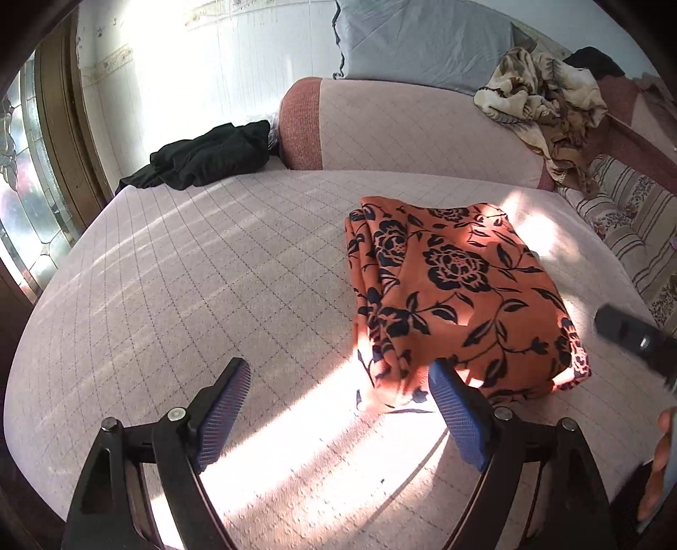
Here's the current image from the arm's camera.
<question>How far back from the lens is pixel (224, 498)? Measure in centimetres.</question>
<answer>I'd estimate 10.6 centimetres.</answer>
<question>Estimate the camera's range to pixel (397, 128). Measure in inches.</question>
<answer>The camera is 18.9 inches from pixel (397, 128).</answer>
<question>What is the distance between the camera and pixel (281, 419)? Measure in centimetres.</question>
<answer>Pixel (281, 419) sits about 14.4 centimetres away.</answer>
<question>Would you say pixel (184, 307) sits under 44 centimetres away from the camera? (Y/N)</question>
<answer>Y</answer>
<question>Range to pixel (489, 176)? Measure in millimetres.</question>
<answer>459 millimetres or so.</answer>
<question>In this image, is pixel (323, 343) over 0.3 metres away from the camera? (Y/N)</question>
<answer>N</answer>
